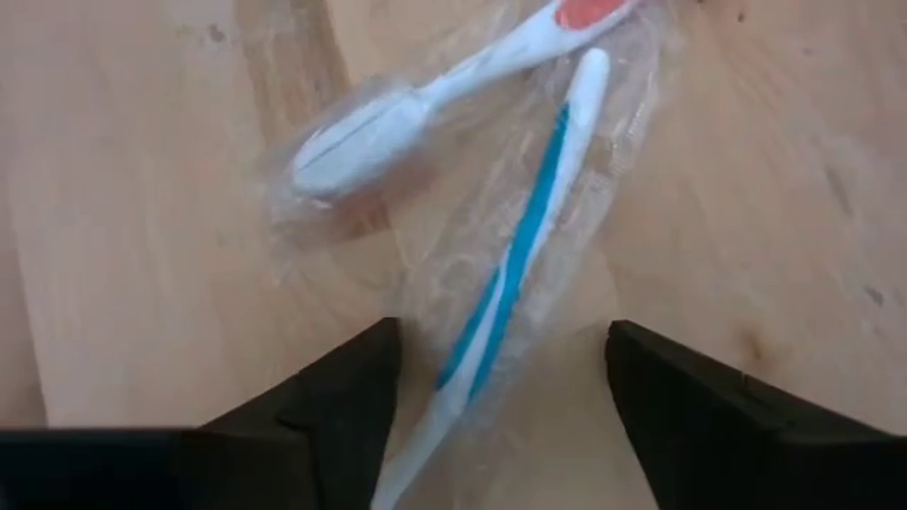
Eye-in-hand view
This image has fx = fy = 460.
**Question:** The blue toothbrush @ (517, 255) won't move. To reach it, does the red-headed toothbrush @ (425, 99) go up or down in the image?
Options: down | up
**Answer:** down

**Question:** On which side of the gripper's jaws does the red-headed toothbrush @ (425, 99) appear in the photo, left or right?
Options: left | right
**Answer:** left

